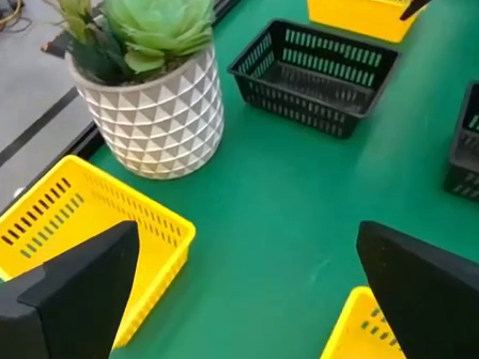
1. In an upside-down mirrored copy of this picture, flipped only top to bottom, which half holds the part of the black basket located at 312,74: right or left?
right
2. If you cut the photo in half but wanted to keep the part of the black basket located at 312,74, which half would you keep, left or right?
right
